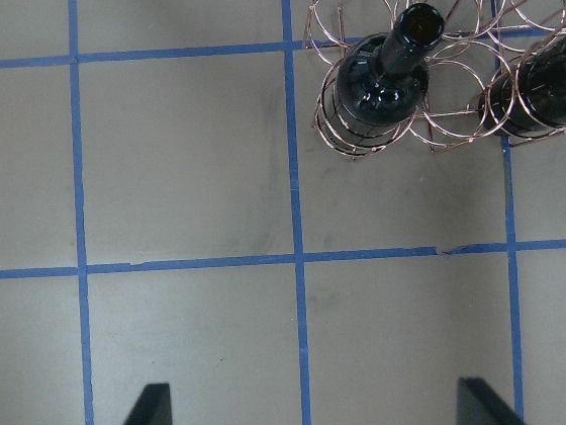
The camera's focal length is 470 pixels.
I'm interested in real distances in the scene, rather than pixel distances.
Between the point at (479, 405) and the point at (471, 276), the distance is 42.2 centimetres.
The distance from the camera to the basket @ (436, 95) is 52.1 centimetres.
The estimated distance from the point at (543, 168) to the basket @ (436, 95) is 14.4 centimetres.
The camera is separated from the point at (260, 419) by 52.1 centimetres.
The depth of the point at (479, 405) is 12.9 centimetres.
